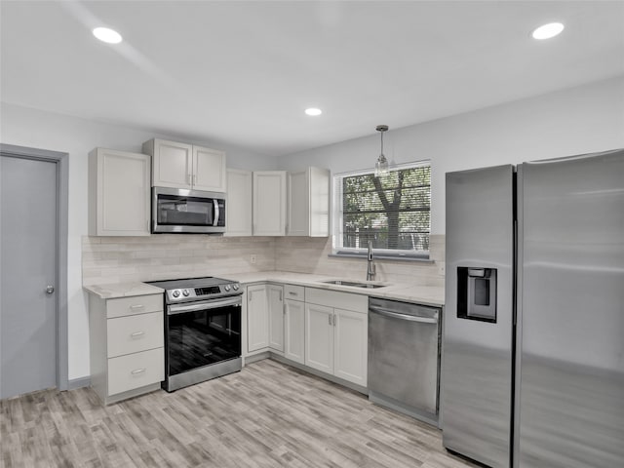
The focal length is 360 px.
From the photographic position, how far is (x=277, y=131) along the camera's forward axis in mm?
3709

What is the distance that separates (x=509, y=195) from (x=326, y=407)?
6.85ft

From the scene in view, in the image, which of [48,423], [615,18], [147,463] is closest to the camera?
[615,18]

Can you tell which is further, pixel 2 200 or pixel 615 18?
pixel 2 200

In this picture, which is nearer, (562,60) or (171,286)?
(562,60)

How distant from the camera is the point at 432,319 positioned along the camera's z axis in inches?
102

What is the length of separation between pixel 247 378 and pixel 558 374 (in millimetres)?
2582

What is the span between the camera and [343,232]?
4.25 m

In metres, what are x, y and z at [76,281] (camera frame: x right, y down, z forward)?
(-2.14, 0.43, 3.27)

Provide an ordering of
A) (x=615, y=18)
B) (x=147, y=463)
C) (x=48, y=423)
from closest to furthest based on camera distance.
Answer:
(x=615, y=18)
(x=147, y=463)
(x=48, y=423)

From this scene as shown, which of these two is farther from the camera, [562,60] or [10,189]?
[10,189]

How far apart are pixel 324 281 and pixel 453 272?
175cm

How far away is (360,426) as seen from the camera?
2.61 meters

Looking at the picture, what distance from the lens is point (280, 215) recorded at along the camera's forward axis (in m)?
4.32

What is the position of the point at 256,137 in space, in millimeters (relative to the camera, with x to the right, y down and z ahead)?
(-609, -1062, 3982)

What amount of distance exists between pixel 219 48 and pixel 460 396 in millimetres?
2537

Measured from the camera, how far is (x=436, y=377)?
8.43ft

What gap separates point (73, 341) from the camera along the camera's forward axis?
3254 millimetres

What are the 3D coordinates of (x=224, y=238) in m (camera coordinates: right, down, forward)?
(-1.06, 0.05, 4.39)

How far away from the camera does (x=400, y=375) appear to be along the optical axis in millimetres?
2773

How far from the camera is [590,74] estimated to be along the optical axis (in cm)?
238

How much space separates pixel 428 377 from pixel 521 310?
917mm

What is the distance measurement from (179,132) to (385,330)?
2.80 m
